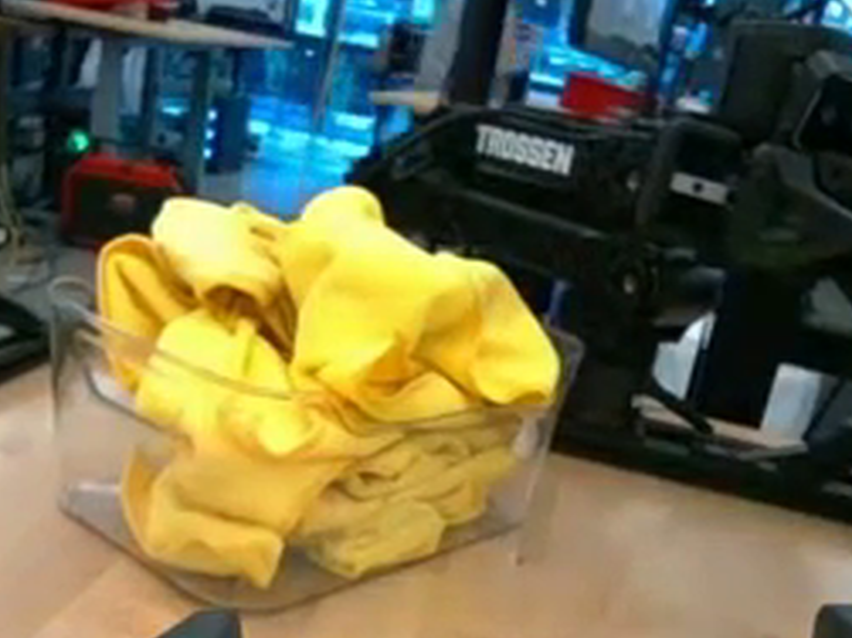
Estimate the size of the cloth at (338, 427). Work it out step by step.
Physical span ≈ 17.7 cm
Endpoints: (315, 203), (354, 574)
Apparent span = √((354 − 315)² + (574 − 203)²) = 373 px
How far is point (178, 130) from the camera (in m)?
4.888
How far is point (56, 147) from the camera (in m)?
4.609
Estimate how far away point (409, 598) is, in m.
0.521
